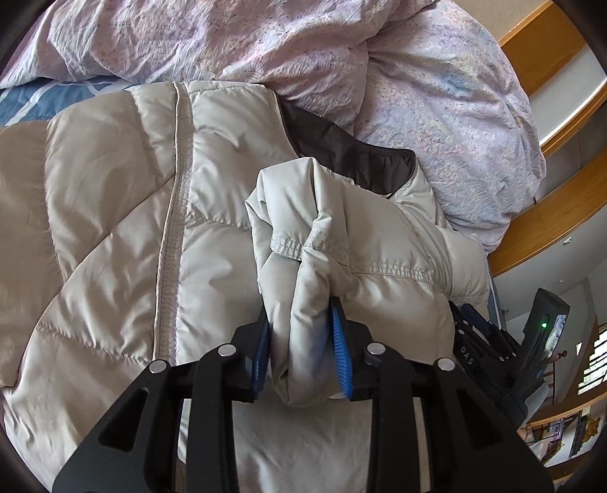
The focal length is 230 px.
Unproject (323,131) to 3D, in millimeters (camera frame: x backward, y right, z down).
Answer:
(-216, 21, -116)

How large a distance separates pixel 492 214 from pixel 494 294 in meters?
0.238

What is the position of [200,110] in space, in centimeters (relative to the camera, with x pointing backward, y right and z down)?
(-15.1, -8.1, -10.8)

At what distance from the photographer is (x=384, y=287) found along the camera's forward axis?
0.429 feet

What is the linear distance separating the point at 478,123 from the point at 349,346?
392 millimetres

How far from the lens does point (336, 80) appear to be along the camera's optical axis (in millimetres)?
198

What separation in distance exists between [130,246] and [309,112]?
200 millimetres

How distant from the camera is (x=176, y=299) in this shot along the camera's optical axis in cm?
10.3

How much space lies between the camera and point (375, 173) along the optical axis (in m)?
0.258

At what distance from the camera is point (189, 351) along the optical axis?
0.092 m

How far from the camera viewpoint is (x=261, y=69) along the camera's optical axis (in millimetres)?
170

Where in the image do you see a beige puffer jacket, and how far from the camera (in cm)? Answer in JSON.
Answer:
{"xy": [114, 212], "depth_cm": 10.0}

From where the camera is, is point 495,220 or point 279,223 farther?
point 495,220

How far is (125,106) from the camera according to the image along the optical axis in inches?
4.64

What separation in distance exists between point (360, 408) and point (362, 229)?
10.9cm

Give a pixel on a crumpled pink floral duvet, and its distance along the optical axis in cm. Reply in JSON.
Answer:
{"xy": [417, 95], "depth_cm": 24.6}

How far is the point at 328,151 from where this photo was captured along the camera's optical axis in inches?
8.65

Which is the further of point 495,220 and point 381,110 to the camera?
point 495,220
